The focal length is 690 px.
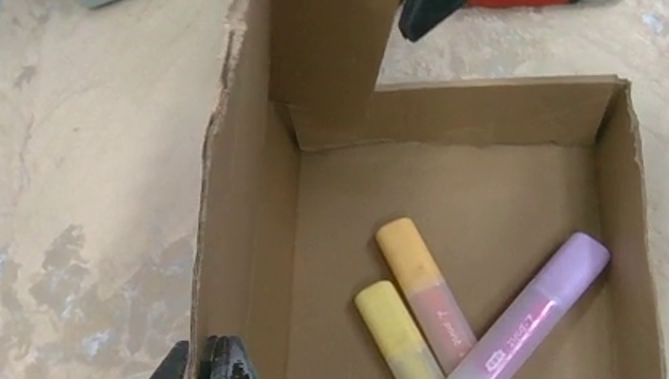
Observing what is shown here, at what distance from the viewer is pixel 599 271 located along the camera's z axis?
1.256ft

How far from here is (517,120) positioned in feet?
1.371

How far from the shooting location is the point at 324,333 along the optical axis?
0.405 m

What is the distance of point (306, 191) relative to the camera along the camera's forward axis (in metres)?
0.443

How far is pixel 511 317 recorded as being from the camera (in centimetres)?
37.1

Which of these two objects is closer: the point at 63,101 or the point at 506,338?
the point at 506,338

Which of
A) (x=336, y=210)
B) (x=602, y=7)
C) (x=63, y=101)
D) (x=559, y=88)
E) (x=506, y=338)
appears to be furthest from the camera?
(x=63, y=101)

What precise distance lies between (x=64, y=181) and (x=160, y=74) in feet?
0.353

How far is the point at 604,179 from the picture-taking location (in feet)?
1.333

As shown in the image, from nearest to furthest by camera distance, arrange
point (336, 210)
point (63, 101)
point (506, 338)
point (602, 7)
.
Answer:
point (506, 338), point (336, 210), point (602, 7), point (63, 101)

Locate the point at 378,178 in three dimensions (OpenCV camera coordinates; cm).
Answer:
(2.6, -0.6, 43.9)

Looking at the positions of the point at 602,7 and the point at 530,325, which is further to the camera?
the point at 602,7

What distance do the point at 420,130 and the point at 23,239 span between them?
0.284m

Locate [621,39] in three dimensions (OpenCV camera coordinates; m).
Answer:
(0.180, -0.094, 0.468)

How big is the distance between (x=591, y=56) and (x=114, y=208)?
32.9 centimetres

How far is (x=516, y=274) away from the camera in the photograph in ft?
1.316

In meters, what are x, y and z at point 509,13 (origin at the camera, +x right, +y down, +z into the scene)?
(0.115, -0.118, 0.489)

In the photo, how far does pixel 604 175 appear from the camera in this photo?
1.334 ft

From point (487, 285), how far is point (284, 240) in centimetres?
12.0

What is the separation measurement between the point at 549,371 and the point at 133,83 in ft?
1.140

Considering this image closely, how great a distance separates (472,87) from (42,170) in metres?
0.309

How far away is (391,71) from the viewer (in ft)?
1.585
